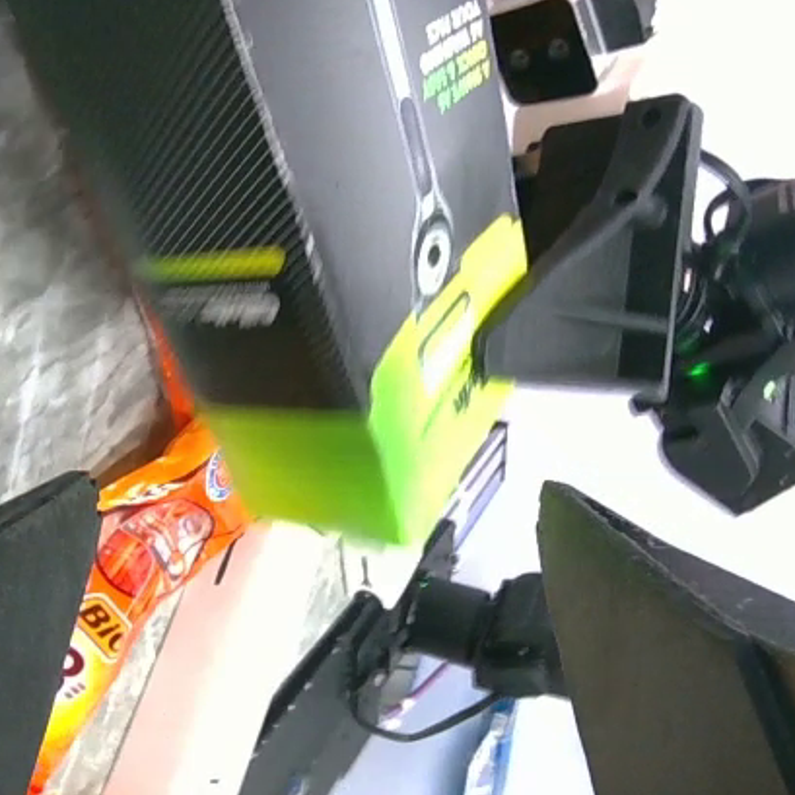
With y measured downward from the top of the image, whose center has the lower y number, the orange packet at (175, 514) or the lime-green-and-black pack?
the lime-green-and-black pack

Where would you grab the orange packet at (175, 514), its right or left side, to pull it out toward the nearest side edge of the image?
left

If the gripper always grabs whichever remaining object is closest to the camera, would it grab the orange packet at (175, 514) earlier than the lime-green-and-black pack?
no

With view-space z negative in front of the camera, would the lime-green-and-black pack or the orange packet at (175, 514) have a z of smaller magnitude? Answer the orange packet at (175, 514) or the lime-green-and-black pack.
the lime-green-and-black pack

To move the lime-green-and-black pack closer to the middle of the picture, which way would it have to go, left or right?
right

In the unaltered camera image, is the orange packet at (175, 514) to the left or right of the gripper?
left

